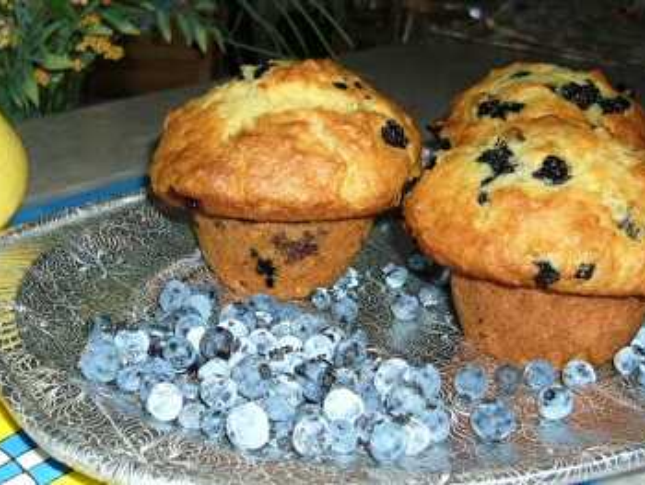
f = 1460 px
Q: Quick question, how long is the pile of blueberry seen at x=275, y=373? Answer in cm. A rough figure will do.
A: 11 centimetres
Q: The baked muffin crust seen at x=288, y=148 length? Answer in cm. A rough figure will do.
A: 9 centimetres
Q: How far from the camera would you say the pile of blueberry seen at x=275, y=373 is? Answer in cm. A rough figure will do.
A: 43 centimetres
